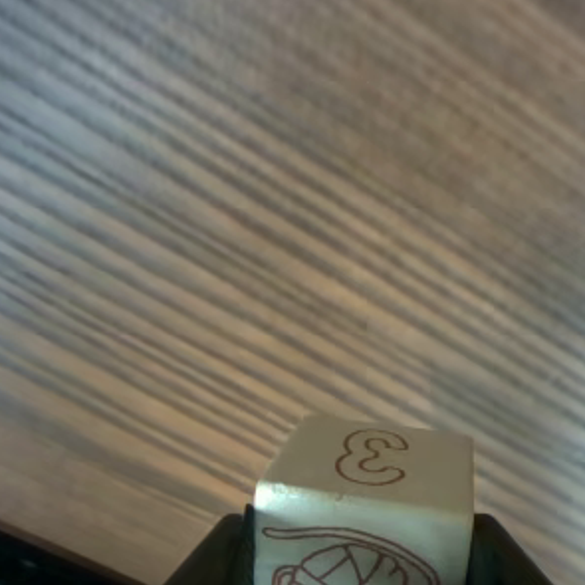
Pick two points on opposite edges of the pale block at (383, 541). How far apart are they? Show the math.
True size ≈ 2.8 cm
Endpoints: (256, 540), (468, 543)
Apparent size = √((468 - 256)² + (543 - 540)²) = 212 px
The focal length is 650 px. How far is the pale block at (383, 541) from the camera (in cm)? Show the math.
Distance = focal length × true size / apparent size = 650 × 2.8 / 212 = 8.6 cm
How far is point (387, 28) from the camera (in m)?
0.111
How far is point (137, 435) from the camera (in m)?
0.201
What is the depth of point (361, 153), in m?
0.127
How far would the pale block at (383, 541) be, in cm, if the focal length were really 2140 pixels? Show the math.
Distance = focal length × true size / apparent size = 2140 × 2.8 / 212 = 28.3 cm
